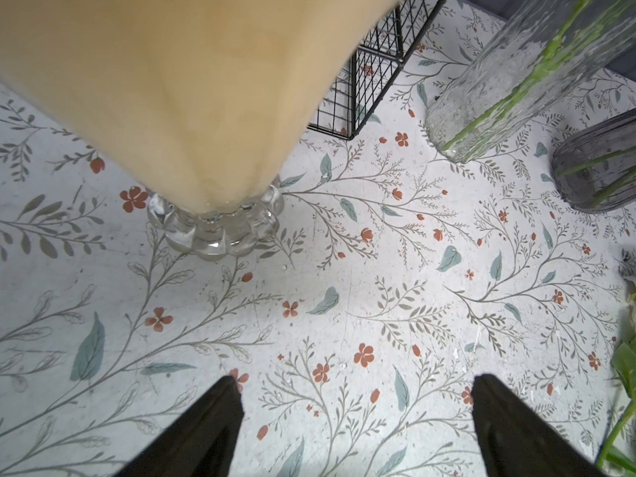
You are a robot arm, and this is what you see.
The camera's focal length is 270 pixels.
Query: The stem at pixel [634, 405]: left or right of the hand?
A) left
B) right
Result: B
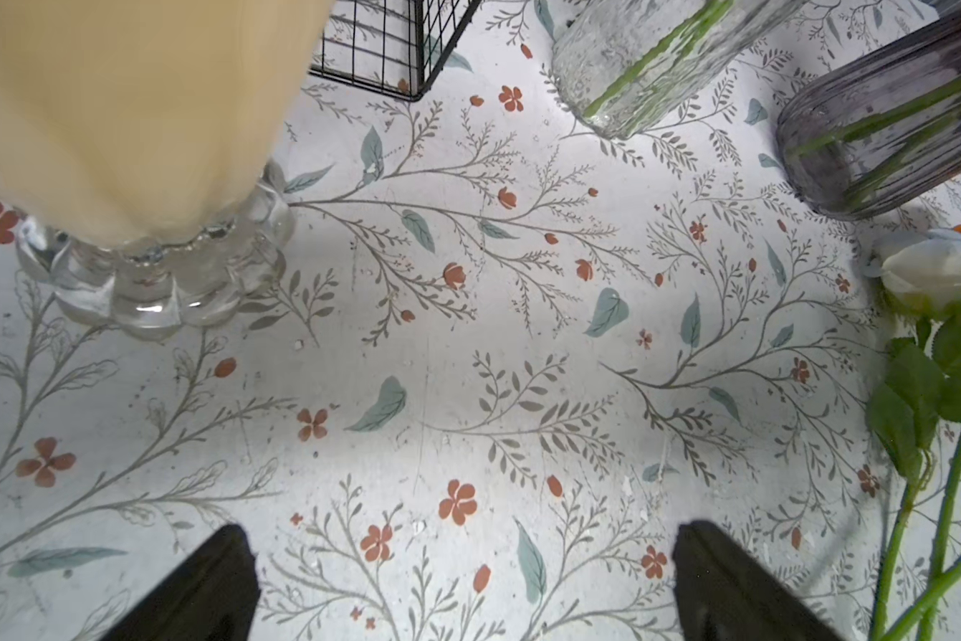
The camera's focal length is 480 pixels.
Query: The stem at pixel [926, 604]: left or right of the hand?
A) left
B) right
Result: B
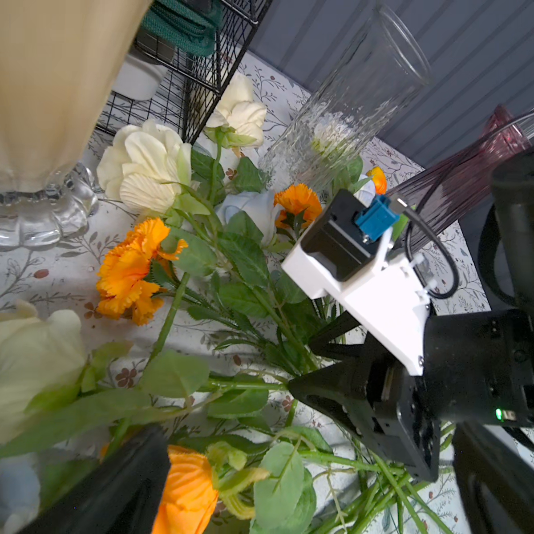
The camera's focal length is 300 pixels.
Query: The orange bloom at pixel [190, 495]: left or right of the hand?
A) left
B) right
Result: A
